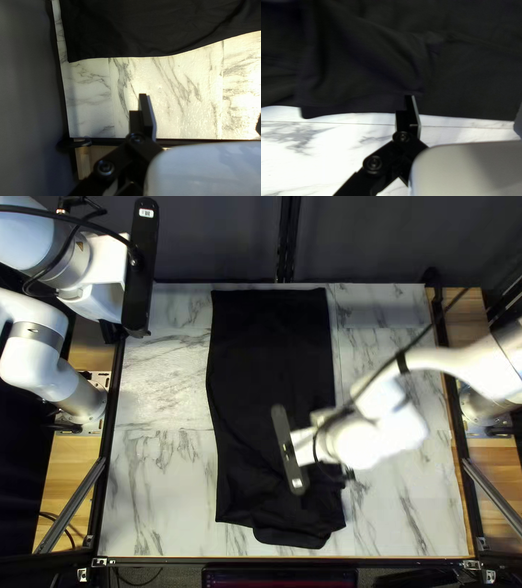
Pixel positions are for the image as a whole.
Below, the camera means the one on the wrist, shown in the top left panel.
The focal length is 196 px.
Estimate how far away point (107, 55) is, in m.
0.564
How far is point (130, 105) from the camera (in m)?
0.583
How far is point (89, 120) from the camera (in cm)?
62.4
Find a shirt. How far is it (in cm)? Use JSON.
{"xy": [164, 29], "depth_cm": 51.8}
